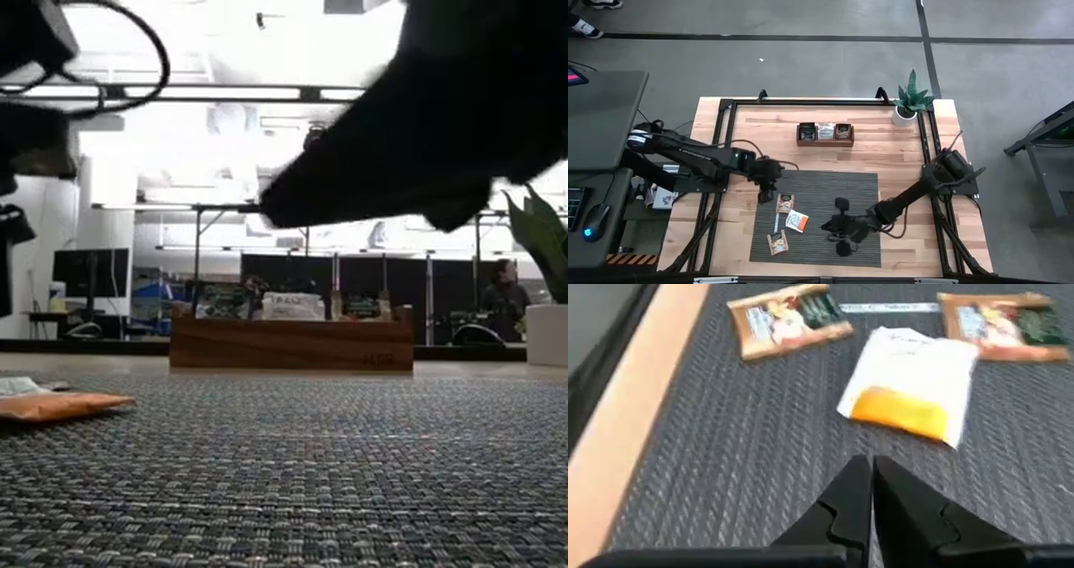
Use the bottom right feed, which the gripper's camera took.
teleop here, will the orange sachet near (913, 388) fit between the pads at 4.6 cm open? Answer yes or no.
=> No
